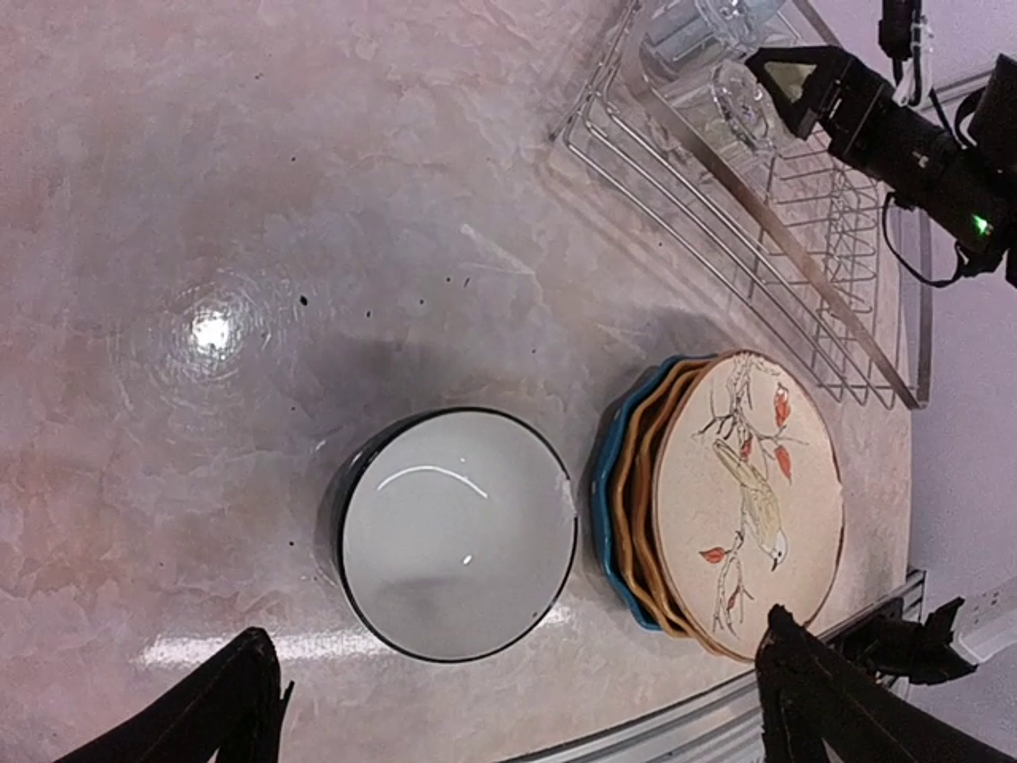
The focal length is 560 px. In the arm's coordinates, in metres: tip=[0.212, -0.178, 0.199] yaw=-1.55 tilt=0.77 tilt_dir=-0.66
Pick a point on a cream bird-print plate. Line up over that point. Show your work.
Cream bird-print plate: pixel (747, 476)
Where the gripper would land: (340, 549)
Gap right in the image: about 0.258 m
Gap up in the image: about 0.017 m
Image right, in the arm's axes = (cos(yaw), sin(yaw)) = (cos(-1.55), sin(-1.55)) = (0.021, -1.000)
Image up, in the arm's axes = (-sin(yaw), cos(yaw)) = (1.000, 0.021)
Move = gap right * image right + gap up * image up = 0.258 * (0.021, -1.000) + 0.017 * (1.000, 0.021) = (0.022, -0.258) m
New position = tip + move = (0.212, -0.178) + (0.022, -0.258) = (0.234, -0.436) m
Length of the move = sqrt(0.022^2 + (-0.258)^2) = 0.259 m
Lined up to begin with (within 0.02 m)? 0.259 >= 0.02, so no
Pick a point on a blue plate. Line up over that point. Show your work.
Blue plate: pixel (609, 453)
Where the gripper would land: (340, 549)
Gap right in the image: about 0.164 m
Gap up in the image: about 0.036 m
Image right, in the arm's axes = (cos(yaw), sin(yaw)) = (cos(-1.55), sin(-1.55)) = (0.021, -1.000)
Image up, in the arm's axes = (-sin(yaw), cos(yaw)) = (1.000, 0.021)
Move = gap right * image right + gap up * image up = 0.164 * (0.021, -1.000) + 0.036 * (1.000, 0.021) = (0.039, -0.163) m
New position = tip + move = (0.212, -0.178) + (0.039, -0.163) = (0.251, -0.341) m
Length of the move = sqrt(0.039^2 + (-0.163)^2) = 0.168 m
Lined up to begin with (within 0.02 m)? 0.168 >= 0.02, so no
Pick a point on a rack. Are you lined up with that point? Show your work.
Rack: pixel (796, 247)
Where the gripper would land: (340, 549)
Gap right in the image: about 0.254 m
Gap up in the image: about 0.156 m
Image right, in the arm's axes = (cos(yaw), sin(yaw)) = (cos(-1.55), sin(-1.55)) = (0.021, -1.000)
Image up, in the arm's axes = (-sin(yaw), cos(yaw)) = (1.000, 0.021)
Move = gap right * image right + gap up * image up = 0.254 * (0.021, -1.000) + 0.156 * (1.000, 0.021) = (0.161, -0.251) m
New position = tip + move = (0.212, -0.178) + (0.161, -0.251) = (0.373, -0.429) m
Length of the move = sqrt(0.161^2 + (-0.251)^2) = 0.298 m
Lined up (within 0.02 m)? 0.298 >= 0.02, so no
